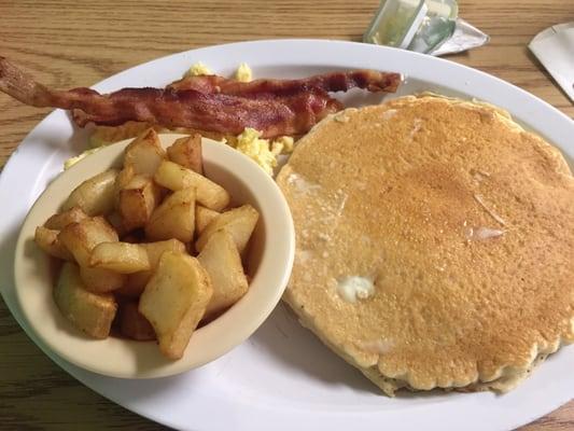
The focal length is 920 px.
**Question:** Report the depth value at point (137,339).
**Answer:** 0.389 m.

**Question:** If you measured straight from the bacon strip at pixel (293,85) to the diced fried potato at pixel (176,301) with a ruler, what would you get?
**Answer:** 0.198 m.

**Question:** Estimate the camera's range to the white bowl.
**Answer:** 0.388 m.

**Question:** Depth of the diced fried potato at pixel (176,301) from the viewer?
**Answer:** 0.369 m.

**Question:** Is point (3,331) or the bacon strip at pixel (293,85) the nearer one?
**Answer:** Point (3,331).

**Question:** Estimate the true distance between the white bowl at pixel (208,335) and point (137,339).
**Answer:** 0.030 m.

**Question:** Is point (137,105) less than 0.3 m from the camera?
**Answer:** No.

**Question:** How far away does point (192,98) sit from the point where this was shot?
**Answer:** 0.499 m.

